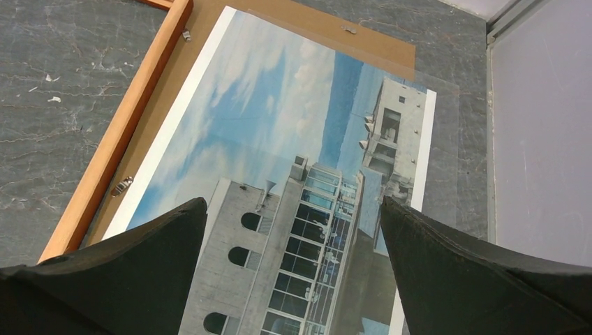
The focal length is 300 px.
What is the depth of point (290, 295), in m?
0.287
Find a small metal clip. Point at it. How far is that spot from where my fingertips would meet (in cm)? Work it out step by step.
Where the fingertips would meet: at (292, 203), depth ~ 14.9 cm
Small metal clip: at (124, 184), depth ~ 28.3 cm
Ahead = object depth - fingertip depth = 28.3 - 14.9 = 13.4 cm
Right of the fingertips ~ -15.9 cm
Down from the fingertips ~ -0.2 cm
Total distance = sqrt(ahead**2 + right**2 + down**2) = sqrt(13.4**2 + (-15.9)**2 + (-0.2)**2) = 20.8 cm
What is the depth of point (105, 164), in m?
0.271
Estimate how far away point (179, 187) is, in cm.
29.5
